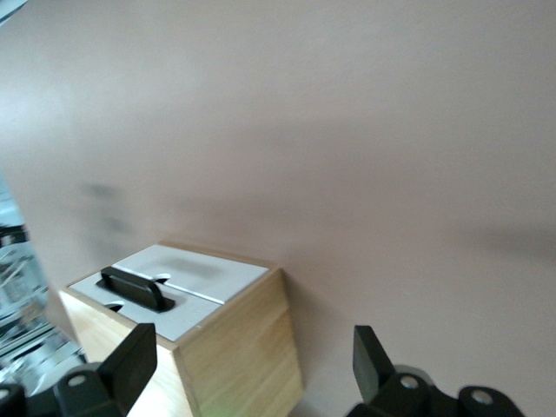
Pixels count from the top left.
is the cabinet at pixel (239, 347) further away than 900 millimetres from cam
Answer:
No.
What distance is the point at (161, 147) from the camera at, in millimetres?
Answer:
603 millimetres.
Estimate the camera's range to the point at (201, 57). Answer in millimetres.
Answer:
It's roughly 470 millimetres from the lens.
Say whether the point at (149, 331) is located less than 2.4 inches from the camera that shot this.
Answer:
No.
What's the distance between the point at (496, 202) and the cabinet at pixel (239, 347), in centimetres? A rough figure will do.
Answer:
My estimate is 35 centimetres.
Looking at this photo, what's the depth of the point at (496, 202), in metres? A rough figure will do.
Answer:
Roughly 0.31 metres from the viewpoint.
